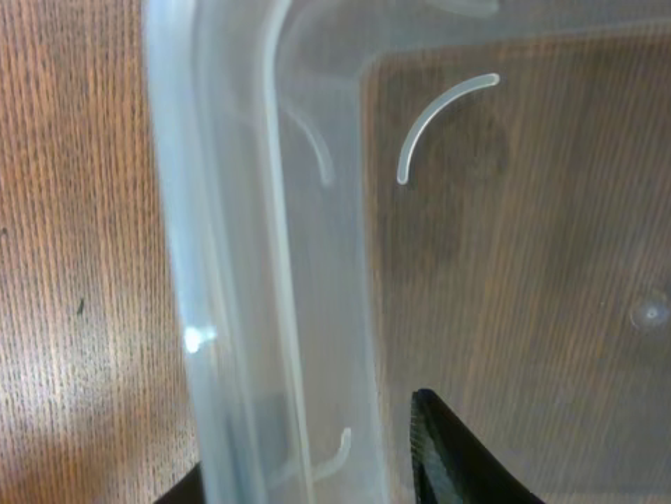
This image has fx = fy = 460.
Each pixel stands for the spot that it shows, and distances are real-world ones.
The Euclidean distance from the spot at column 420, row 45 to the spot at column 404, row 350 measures 9.5 centimetres.
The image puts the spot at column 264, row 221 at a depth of 14.3 centimetres.
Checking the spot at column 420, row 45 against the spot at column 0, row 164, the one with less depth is the spot at column 420, row 45.
